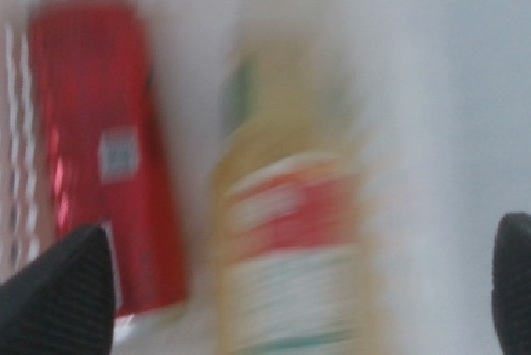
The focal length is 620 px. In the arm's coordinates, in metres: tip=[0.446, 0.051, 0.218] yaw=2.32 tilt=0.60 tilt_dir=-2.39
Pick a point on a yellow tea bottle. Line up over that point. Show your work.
Yellow tea bottle: pixel (288, 231)
Going straight down, the gripper lands at: (301, 251)
Gap right in the image ≈ -0.005 m
Gap up in the image ≈ 0.008 m
Image right, in the arm's axes = (cos(yaw), sin(yaw)) = (cos(2.32), sin(2.32)) = (-0.681, 0.732)
Image up, in the arm's axes = (-sin(yaw), cos(yaw)) = (-0.732, -0.681)
Move = gap right × image right + gap up × image up = -0.005 × (-0.681, 0.732) + 0.008 × (-0.732, -0.681) = (-0.002, -0.009) m
Goal = tip + move = (0.446, 0.051) + (-0.002, -0.009) = (0.444, 0.042) m
Length of the move = √((-0.002)² + (-0.009)²) = 0.009 m
Already lined up (within 0.02 m)? 0.009 < 0.02, so yes
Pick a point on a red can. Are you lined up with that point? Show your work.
Red can: pixel (109, 183)
Going straight down, the gripper lands at: (301, 251)
Gap right in the image ≈ -0.083 m
Gap up in the image ≈ 0.033 m
Image right, in the arm's axes = (cos(yaw), sin(yaw)) = (cos(2.32), sin(2.32)) = (-0.681, 0.732)
Image up, in the arm's axes = (-sin(yaw), cos(yaw)) = (-0.732, -0.681)
Move = gap right × image right + gap up × image up = -0.083 × (-0.681, 0.732) + 0.033 × (-0.732, -0.681) = (0.032, -0.083) m
Goal = tip + move = (0.446, 0.051) + (0.032, -0.083) = (0.478, -0.032) m
Length of the move = √(0.032² + (-0.083)²) = 0.089 m
Lined up (within 0.02 m)? 0.089 ≥ 0.02, so no
